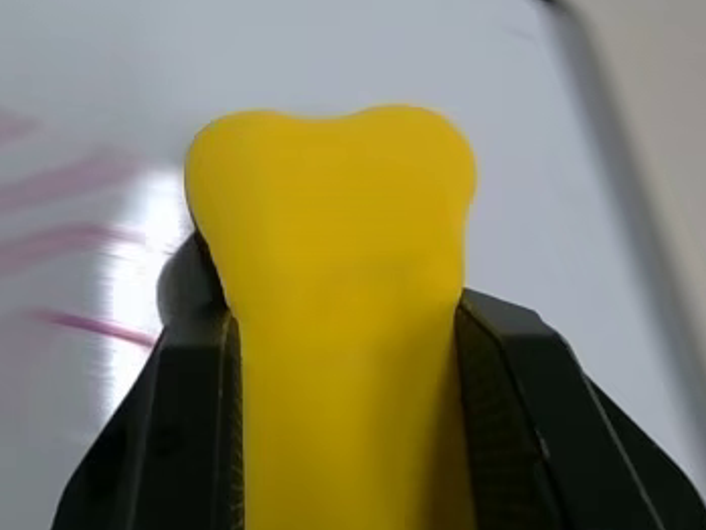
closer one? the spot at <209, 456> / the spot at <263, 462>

The spot at <209, 456>

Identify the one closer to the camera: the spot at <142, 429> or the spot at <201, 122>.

The spot at <142, 429>

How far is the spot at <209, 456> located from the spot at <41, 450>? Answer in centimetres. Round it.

4 cm

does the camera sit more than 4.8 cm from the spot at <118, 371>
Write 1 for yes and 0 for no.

1

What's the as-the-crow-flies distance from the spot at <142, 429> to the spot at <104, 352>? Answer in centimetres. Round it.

4 cm

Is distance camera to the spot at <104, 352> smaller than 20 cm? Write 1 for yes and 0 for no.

1

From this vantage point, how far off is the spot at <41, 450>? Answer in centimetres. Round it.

10 cm

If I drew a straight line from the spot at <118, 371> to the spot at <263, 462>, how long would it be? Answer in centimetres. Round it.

3 cm

